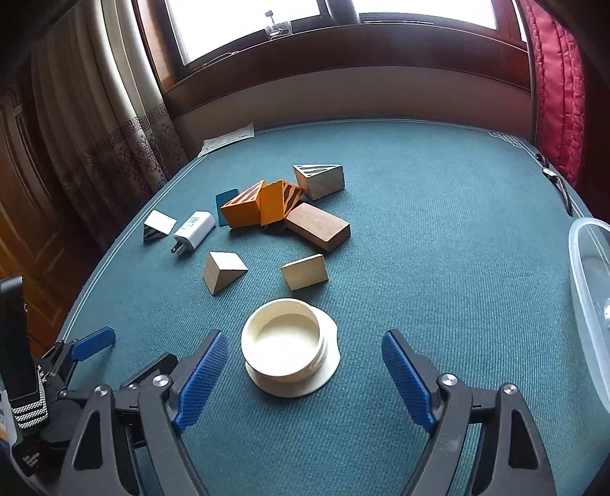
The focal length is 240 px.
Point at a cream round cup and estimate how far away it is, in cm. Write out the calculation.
Location: (282, 340)
Opposite edges: (245, 358), (319, 326)
Span in pixels = sqrt((319 - 245)^2 + (358 - 326)^2) = 81 px
Physical span: about 4.7 cm
Depth = focal length * physical span / span in pixels = 240 * 4.7 / 81 = 13.9 cm
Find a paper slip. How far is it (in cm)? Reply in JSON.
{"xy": [214, 143], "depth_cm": 50.0}
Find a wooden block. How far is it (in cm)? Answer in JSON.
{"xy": [325, 229], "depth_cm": 19.3}
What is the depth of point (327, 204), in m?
0.238
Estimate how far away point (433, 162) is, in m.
0.258
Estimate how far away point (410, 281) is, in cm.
15.9
